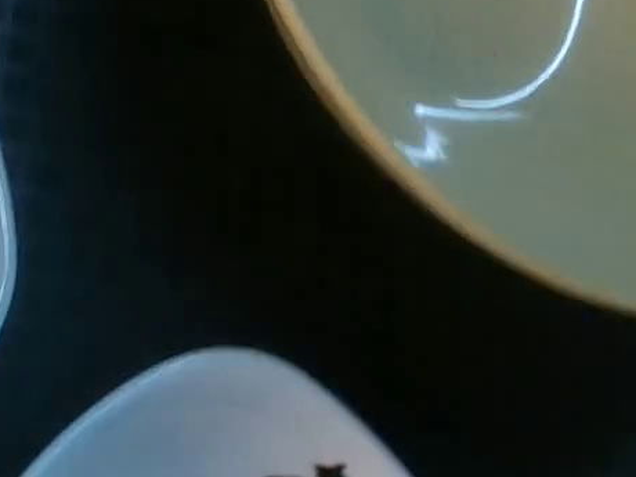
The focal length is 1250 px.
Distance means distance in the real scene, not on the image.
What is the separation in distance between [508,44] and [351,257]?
0.086m

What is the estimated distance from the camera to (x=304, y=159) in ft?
1.129

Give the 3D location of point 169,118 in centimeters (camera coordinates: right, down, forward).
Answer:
(-3.9, -3.2, 32.7)

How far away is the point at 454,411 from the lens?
0.348m

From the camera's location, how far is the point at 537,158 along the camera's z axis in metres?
0.361

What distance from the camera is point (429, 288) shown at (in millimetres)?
353

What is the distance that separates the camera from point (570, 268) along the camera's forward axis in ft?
0.955

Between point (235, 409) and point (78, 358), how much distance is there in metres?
0.040

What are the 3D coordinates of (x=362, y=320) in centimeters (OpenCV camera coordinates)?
(1.2, 2.2, 34.1)

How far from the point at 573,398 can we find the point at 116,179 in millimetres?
147

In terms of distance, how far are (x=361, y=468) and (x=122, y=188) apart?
9.2cm

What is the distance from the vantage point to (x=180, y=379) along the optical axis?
0.967 feet

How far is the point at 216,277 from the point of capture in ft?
1.058

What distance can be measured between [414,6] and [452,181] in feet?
0.209

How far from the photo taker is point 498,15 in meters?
0.381

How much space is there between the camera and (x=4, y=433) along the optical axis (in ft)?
0.935

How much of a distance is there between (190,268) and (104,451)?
0.187 ft

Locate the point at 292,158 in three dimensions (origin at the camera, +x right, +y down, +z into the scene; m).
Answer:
(-0.007, -0.022, 0.342)
